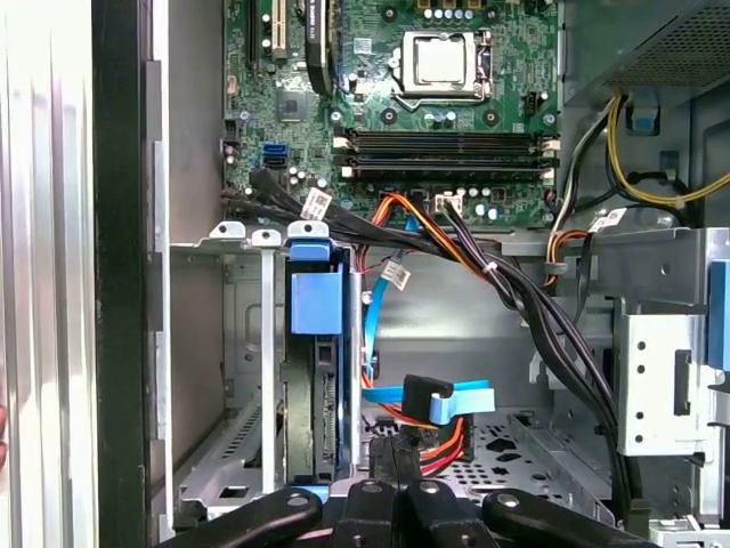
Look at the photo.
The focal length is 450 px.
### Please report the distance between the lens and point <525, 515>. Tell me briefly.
Somewhere near 10.4 cm.

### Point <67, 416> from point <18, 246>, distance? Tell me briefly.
About 13.8 cm apart.

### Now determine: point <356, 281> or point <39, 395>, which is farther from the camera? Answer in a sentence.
It would be point <39, 395>.

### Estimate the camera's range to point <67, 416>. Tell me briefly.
Roughly 35.3 cm.

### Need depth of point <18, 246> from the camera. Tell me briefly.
34.6 cm, roughly.

